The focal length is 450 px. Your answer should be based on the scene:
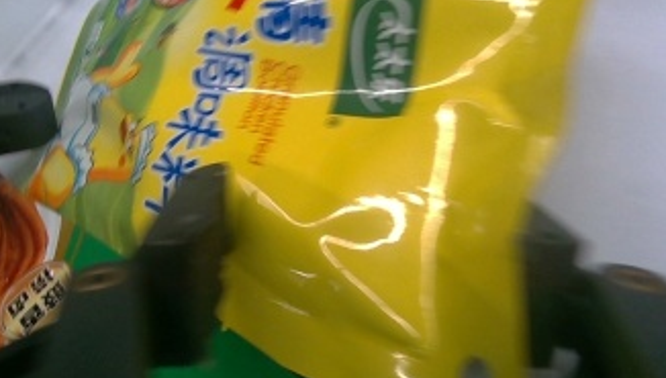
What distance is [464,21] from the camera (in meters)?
0.087

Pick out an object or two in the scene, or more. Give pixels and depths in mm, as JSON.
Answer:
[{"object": "yellow pouch", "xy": [397, 80], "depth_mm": 89}]

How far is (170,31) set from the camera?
0.130 m

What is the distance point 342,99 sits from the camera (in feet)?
0.303

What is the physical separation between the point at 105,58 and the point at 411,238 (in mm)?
136

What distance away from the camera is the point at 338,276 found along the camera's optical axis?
0.080 m

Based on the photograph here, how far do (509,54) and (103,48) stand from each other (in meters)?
0.144

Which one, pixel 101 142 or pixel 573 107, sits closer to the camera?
pixel 573 107

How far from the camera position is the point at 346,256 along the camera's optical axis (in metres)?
0.080

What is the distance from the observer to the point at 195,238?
69mm

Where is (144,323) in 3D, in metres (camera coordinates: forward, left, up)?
(0.060, 0.026, -0.019)

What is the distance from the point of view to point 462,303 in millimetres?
78

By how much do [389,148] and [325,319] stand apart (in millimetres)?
34

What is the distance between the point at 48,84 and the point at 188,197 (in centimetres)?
16.5

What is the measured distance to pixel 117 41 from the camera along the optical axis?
156 millimetres

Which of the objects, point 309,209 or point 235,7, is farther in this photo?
point 235,7

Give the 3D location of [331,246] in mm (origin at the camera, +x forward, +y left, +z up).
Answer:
(81, 0, -10)

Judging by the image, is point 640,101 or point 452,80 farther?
point 640,101
